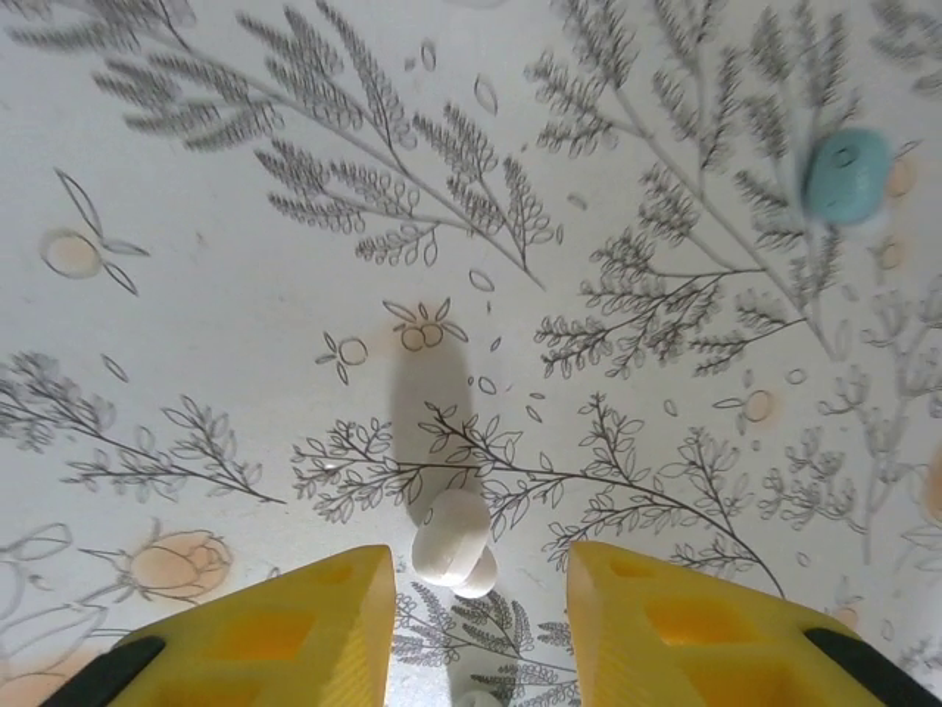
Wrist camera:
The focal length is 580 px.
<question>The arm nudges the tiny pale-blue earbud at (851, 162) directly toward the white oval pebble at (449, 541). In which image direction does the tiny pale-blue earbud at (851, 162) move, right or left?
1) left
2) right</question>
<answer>1</answer>
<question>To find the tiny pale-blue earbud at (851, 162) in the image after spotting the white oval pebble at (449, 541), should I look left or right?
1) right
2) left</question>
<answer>1</answer>
